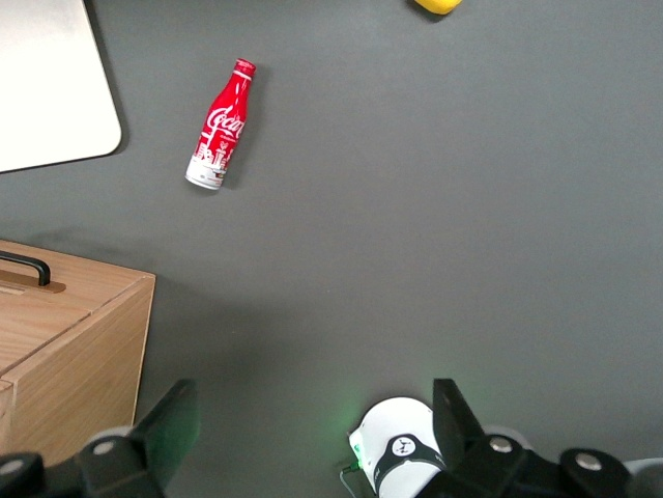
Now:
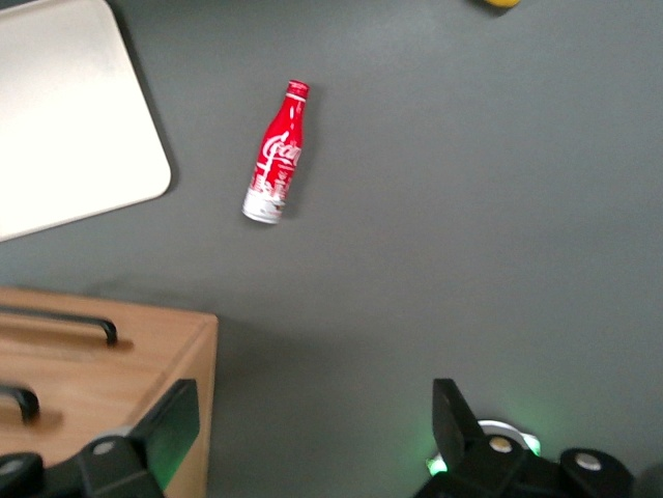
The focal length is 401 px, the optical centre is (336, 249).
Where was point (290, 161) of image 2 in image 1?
[232, 133]
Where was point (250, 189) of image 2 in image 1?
[193, 155]
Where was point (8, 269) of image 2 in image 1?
out of view
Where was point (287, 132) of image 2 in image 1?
[231, 106]
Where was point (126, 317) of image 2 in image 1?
[64, 265]
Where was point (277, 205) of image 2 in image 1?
[216, 173]
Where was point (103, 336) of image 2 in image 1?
[35, 275]
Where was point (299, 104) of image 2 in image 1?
[245, 81]
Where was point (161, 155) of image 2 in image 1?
[112, 115]
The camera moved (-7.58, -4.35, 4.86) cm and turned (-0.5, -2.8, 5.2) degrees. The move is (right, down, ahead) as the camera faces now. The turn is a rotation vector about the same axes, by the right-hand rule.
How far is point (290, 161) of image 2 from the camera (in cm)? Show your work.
Same point in image 1: (232, 133)
Lens distortion: small
With the camera's turn undone = (232, 133) rotated by (0.5, 2.8, -5.2) degrees = (242, 140)
Disparity in x = 242 - 290 = -48 px
Pixels from centre = 242 - 336 = -94 px
Depth = (focal length · move right - pixels from centre · move ahead) / disparity = (401 · (-7.58) - (-94) · 4.86) / (-48) = (-3039.58 - (-456.84)) / (-48) = -2582.74 / (-48) = 53.8 cm
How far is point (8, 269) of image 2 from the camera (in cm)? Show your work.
Same point in image 1: out of view, so can't triangulate
Depth by eye ≈ 60.5 cm
